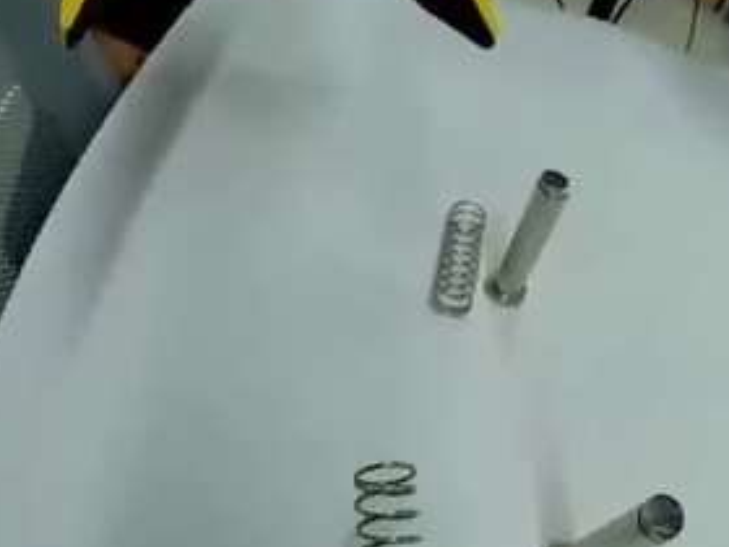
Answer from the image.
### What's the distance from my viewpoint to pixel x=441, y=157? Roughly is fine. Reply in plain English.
The camera sees pixel x=441, y=157 at a depth of 27cm.

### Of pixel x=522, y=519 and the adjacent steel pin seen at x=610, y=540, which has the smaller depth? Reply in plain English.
When pixel x=522, y=519 and the adjacent steel pin seen at x=610, y=540 are compared by distance to the camera, the closer is the adjacent steel pin seen at x=610, y=540.

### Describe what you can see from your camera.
A smooth, pale surface with a curved edge fills most of the view, with two metal coil springs and two metal pins standing on it. Yellow and black tips poke in at the top edge, and a dark mesh-like surface shows at the far left. The spring and pin nearest the bottom are cut off by the edge of the photo.

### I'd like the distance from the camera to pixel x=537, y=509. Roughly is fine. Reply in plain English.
The camera is separated from pixel x=537, y=509 by 16cm.

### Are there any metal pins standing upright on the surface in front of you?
Yes, metal pins are standing upright on the pale surface.

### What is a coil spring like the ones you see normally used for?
Storing energy or absorbing force

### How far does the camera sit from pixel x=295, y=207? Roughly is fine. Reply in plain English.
The distance from the camera to pixel x=295, y=207 comes out to 23cm.

